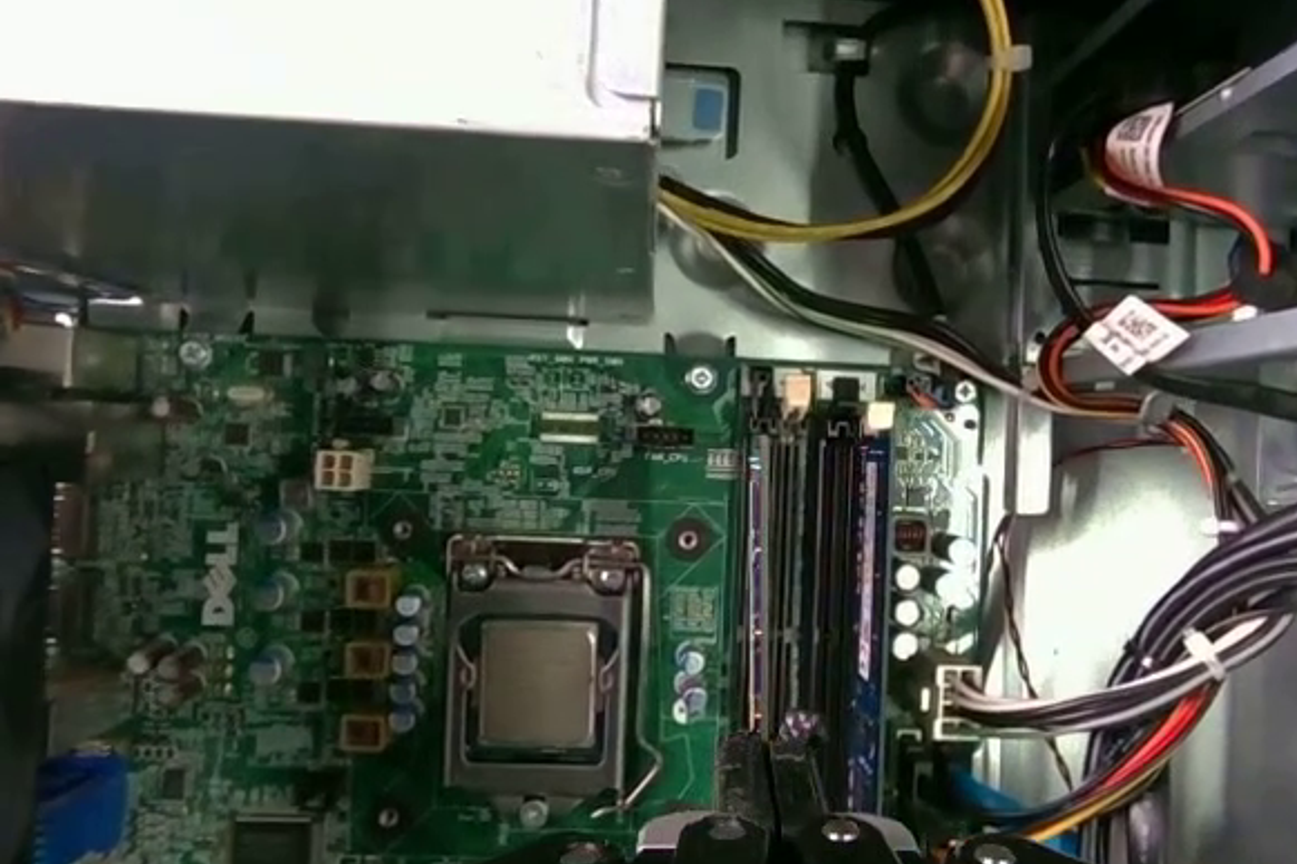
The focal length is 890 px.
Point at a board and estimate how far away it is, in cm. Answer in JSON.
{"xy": [271, 833], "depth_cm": 22.5}
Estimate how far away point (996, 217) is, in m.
0.256
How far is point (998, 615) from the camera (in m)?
0.254
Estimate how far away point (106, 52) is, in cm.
9.3
